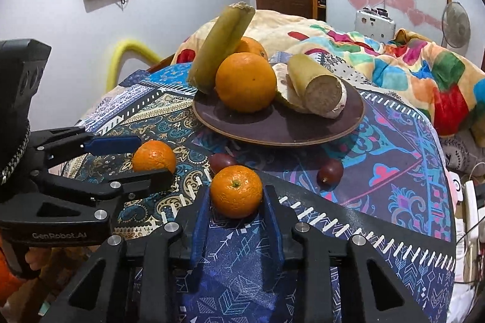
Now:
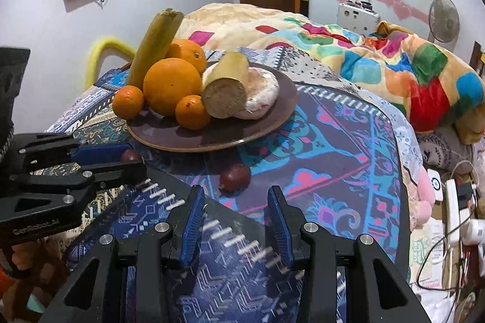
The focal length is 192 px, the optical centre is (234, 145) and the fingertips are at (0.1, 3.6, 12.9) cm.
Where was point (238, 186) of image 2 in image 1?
[337, 179]
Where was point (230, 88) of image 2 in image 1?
[329, 85]
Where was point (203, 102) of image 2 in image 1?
[293, 99]
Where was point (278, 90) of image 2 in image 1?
[346, 92]
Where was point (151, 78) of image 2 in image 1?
[228, 72]
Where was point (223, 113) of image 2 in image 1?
[320, 110]
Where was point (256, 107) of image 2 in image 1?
[337, 107]
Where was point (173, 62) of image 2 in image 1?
[253, 57]
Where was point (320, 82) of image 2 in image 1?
[368, 88]
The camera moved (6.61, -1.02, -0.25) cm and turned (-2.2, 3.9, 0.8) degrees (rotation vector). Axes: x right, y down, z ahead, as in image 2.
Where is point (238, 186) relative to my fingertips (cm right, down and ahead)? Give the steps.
In image 1: (337, 179)
Lens distortion: too large to triangulate
Depth ≈ 13.6 cm
Right of the camera = (x − centre x) × depth / focal length = (238 − 234) × 13.6 / 192 = 0.3 cm
Down from the camera = (y − centre y) × depth / focal length = (186 − 145) × 13.6 / 192 = 2.9 cm
Offset = (right, down, depth) − fingertips = (0.3, 2.9, 13.6) − (0.1, 3.6, 12.9) = (0.2, -0.7, 0.7) cm
Between the fingers? maybe
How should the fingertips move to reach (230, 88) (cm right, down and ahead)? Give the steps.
In image 1: (329, 85)
Lens distortion: too large to triangulate
Depth ≈ 13.4 cm
Right of the camera = (x − centre x) × depth / focal length = (230 − 234) × 13.4 / 192 = -0.3 cm
Down from the camera = (y − centre y) × depth / focal length = (88 − 145) × 13.4 / 192 = -4.0 cm
Offset = (right, down, depth) − fingertips = (-0.3, -4.0, 13.4) − (0.1, 3.6, 12.9) = (-0.4, -7.6, 0.5) cm
Between the fingers? no
